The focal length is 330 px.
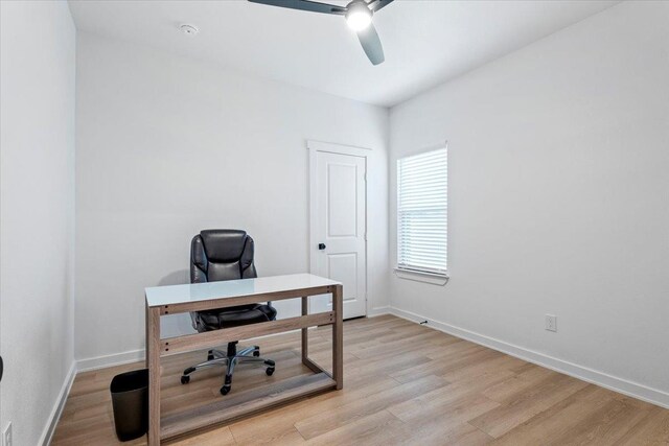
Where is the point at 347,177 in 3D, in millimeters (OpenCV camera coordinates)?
(162, -569, 4133)

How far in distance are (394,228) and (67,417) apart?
3.57m

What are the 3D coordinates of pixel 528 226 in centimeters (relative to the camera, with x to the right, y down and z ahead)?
(171, 3, 294)

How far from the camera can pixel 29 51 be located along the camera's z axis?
1569mm

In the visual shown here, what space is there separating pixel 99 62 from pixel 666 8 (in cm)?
417

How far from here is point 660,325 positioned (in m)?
2.21

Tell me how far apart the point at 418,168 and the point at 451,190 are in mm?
592

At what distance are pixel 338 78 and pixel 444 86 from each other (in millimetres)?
1192

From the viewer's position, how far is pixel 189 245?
317 cm

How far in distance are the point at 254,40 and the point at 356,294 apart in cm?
296

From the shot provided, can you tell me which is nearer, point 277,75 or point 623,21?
point 623,21

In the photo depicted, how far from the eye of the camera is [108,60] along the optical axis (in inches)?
111

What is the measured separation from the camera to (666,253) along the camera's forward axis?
2182mm

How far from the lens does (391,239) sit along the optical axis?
4.46m

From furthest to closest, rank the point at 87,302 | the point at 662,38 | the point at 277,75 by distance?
the point at 277,75, the point at 87,302, the point at 662,38

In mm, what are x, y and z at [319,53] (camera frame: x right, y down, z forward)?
(-139, -1557, 3074)

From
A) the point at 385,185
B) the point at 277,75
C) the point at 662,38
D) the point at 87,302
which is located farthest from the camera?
the point at 385,185

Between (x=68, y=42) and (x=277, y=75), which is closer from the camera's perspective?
(x=68, y=42)

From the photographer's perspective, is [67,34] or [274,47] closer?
[67,34]

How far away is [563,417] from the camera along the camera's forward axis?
206 centimetres

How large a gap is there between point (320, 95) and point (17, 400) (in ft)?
11.7

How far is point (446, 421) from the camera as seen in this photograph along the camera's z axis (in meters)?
2.02

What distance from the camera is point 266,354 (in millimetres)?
3062
